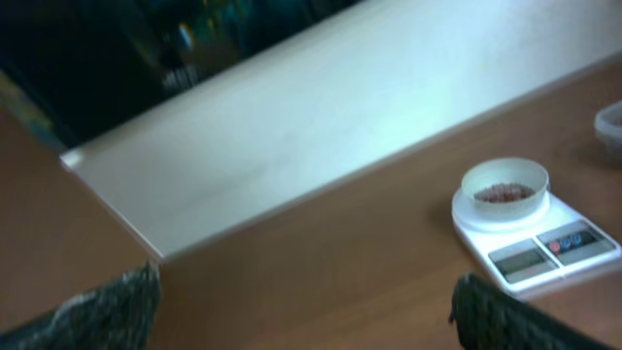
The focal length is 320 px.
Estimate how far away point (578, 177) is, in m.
0.55
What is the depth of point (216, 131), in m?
0.81
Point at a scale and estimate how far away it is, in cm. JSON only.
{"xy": [540, 251], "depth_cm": 44.8}
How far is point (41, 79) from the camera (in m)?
0.81
